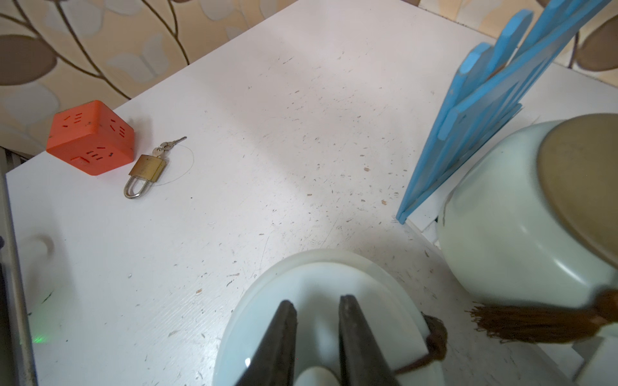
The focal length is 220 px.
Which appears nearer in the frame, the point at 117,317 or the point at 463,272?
the point at 463,272

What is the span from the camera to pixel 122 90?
41.5 cm

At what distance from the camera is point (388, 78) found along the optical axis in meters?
0.340

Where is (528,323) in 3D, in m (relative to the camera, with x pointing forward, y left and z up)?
(0.127, -0.125, -0.074)

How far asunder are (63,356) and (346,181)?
32.9 cm

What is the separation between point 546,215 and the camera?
11.2 centimetres

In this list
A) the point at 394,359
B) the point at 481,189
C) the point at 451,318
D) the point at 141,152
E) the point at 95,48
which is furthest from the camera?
the point at 95,48

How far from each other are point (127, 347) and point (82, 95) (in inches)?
16.47

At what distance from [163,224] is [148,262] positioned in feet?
0.136

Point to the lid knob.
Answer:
(314,375)

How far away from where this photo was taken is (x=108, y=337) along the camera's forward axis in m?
0.213

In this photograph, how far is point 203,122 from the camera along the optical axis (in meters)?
0.330

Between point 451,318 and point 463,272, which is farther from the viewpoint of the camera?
point 451,318

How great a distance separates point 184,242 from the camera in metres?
0.249

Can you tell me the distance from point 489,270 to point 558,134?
0.086 m

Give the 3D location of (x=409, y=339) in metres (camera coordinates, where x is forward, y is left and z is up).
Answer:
(0.096, -0.042, -0.062)

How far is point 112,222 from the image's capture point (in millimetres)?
268

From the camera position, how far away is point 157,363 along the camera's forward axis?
20.0 centimetres
